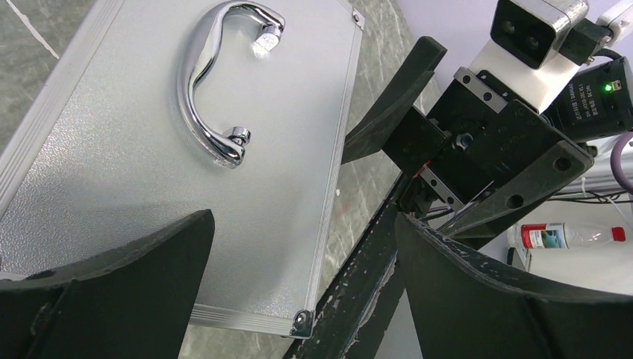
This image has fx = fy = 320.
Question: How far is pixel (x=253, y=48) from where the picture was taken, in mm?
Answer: 189 millimeters

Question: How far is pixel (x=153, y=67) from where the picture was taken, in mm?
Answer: 148 millimeters

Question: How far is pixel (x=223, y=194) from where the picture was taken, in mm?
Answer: 162 millimeters

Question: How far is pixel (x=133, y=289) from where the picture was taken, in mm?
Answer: 86 millimeters

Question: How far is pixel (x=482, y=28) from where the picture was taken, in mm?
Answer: 646 millimeters

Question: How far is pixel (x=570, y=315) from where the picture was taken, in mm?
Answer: 48 millimeters

